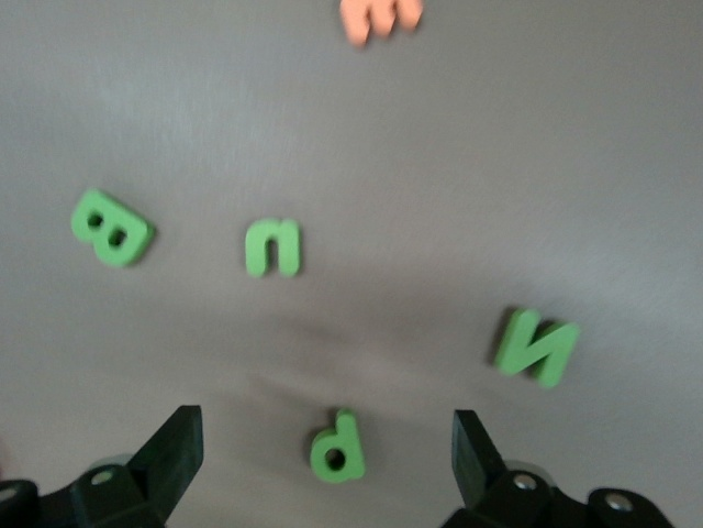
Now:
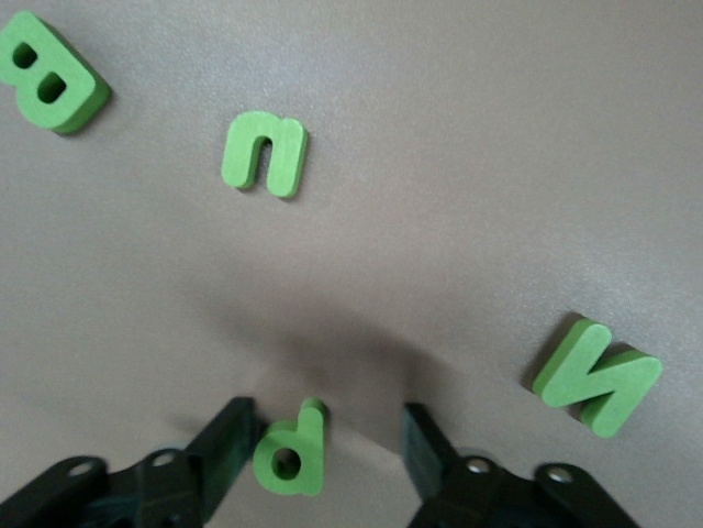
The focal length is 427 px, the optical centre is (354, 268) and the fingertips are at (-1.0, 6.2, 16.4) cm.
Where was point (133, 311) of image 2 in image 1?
[200, 378]
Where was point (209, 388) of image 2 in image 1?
[266, 419]
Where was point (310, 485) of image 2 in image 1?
[355, 472]
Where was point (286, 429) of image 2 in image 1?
[329, 434]
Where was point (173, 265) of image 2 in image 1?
[222, 339]
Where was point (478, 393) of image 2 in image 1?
[458, 377]
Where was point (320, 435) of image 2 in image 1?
[356, 434]
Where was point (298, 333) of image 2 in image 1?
[323, 365]
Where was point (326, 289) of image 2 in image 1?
[335, 330]
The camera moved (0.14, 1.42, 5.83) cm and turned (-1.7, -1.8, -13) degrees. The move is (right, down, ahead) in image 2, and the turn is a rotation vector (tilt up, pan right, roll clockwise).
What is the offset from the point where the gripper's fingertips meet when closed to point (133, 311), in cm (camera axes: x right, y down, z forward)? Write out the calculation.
Same point in image 1: (200, 378)
Lens distortion: small
With the camera's turn undone = (200, 378) rotated by (1.7, 1.8, 13) degrees = (197, 328)
Disparity in x = 197 - 133 = 64 px
Pixels from centre = 197 - 354 = -157 px
Depth = (focal length × move right - pixels from centre × move ahead) / disparity = (427 × 0.14 - (-157) × 5.83) / 64 = (59.78 - (-915.31)) / 64 = 975.09 / 64 = 15.2 cm
Right of the camera = (x - centre x) × depth / focal length = (133 - 354) × 15.2 / 427 = -7.9 cm
Down from the camera = (y - centre y) × depth / focal length = (311 - 268) × 15.2 / 427 = 1.5 cm
Offset = (right, down, depth) - fingertips = (-7.9, 1.5, 15.2) - (-1.0, 6.2, 16.4) = (-6.9, -4.7, -1.2) cm
Would the fingertips close on that exact spot? no
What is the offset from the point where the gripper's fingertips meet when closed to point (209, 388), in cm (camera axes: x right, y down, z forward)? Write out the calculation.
Same point in image 1: (266, 419)
Lens distortion: small
With the camera's turn undone = (266, 419) rotated by (1.7, 1.8, 13) degrees = (251, 382)
Disparity in x = 251 - 209 = 42 px
Pixels from centre = 251 - 354 = -103 px
Depth = (focal length × move right - pixels from centre × move ahead) / disparity = (427 × 0.14 - (-103) × 5.83) / 42 = (59.78 - (-600.49)) / 42 = 660.27 / 42 = 15.7 cm
Right of the camera = (x - centre x) × depth / focal length = (209 - 354) × 15.7 / 427 = -5.3 cm
Down from the camera = (y - centre y) × depth / focal length = (388 - 268) × 15.7 / 427 = 4.4 cm
Offset = (right, down, depth) - fingertips = (-5.3, 4.4, 15.7) - (-1.0, 6.2, 16.4) = (-4.3, -1.8, -0.7) cm
Would the fingertips close on that exact spot? no
